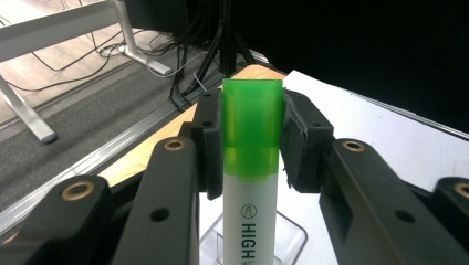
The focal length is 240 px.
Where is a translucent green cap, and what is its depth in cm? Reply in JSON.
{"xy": [252, 96], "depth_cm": 10.0}
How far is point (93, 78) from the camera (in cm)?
154.5
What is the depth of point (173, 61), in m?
1.770
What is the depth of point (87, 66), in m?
1.643
